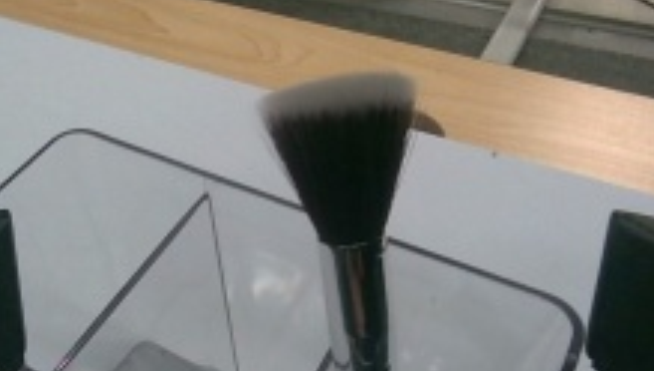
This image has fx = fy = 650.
Need to know the nearer one: the point at <440, 318> or the point at <646, 31>.
Answer: point at <440, 318>
Along the viewing direction, how far away is the point at <249, 231>? [m] Roughly is fine. Leave out the unit.
Answer: 0.16
What's nearer the camera in this picture, the point at <216, 94> or the point at <485, 348>?
Answer: point at <485, 348>
Estimate the real-world distance between the point at <249, 231> and the point at <646, 31>. [m] Roughly is fine. Leave out the unit.
Answer: 1.62
Going by depth from the camera, is the point at <356, 330> the nearer one relative to the point at <428, 348>? Answer yes or no.
Answer: Yes
